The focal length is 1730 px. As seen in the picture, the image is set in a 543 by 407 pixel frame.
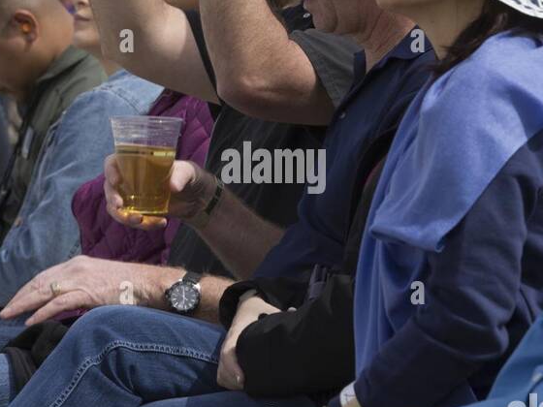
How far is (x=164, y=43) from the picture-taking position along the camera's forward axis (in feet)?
13.9

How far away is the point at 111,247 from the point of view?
439 cm

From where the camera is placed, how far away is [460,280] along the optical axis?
2.81 m

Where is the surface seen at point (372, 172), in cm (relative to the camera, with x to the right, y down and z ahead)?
(19, -6, 331)

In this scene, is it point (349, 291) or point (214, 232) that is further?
point (214, 232)

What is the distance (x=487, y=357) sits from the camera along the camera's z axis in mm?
2863

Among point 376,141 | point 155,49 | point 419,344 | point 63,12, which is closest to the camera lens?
point 419,344

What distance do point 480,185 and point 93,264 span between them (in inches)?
59.6

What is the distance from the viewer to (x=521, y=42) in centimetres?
303

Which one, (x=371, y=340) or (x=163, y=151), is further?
(x=163, y=151)

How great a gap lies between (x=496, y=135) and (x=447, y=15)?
397 mm

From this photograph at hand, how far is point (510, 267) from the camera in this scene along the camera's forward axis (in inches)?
112

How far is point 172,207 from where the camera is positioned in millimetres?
3774

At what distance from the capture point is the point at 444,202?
2808 millimetres

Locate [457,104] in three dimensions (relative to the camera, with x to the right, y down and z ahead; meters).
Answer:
(0.31, -0.17, 2.87)

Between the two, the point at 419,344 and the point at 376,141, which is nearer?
the point at 419,344

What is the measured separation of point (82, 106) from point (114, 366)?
4.73 feet

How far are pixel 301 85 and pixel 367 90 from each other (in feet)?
0.92

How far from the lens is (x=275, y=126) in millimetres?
4005

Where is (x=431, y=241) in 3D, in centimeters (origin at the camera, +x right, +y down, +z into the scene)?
(26, 6, 278)

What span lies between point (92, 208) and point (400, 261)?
1583 millimetres

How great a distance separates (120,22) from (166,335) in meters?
1.04

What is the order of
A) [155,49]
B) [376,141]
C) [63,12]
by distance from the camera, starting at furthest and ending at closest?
[63,12], [155,49], [376,141]
